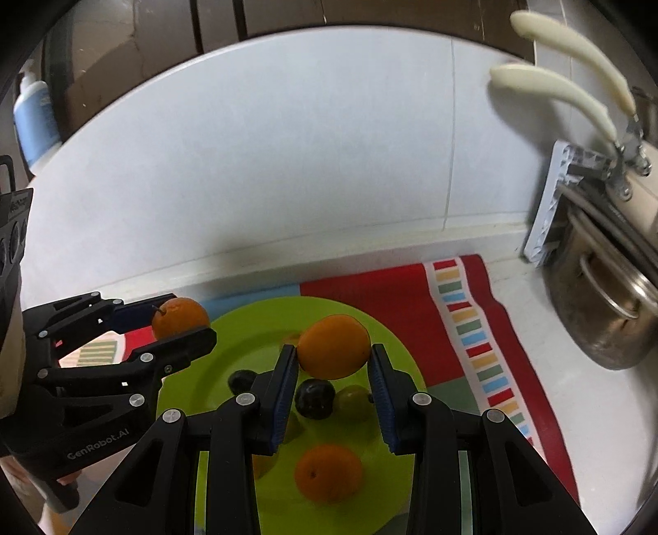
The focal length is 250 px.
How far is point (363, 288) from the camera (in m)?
0.240
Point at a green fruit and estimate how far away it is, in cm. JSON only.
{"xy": [353, 405], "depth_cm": 15.1}
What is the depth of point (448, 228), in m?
0.243
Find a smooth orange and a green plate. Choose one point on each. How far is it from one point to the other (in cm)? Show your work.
Smooth orange: at (334, 348), depth ≈ 10.7 cm
Green plate: at (252, 333), depth ≈ 21.7 cm
Offset in the image plane ≈ 7.5 cm
Depth offset = 21.7 - 10.7 = 11.0 cm
Distance = √(offset in the image plane² + depth offset²) = √(7.5² + 11.0²) = 13.3 cm
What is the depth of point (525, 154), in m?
0.186
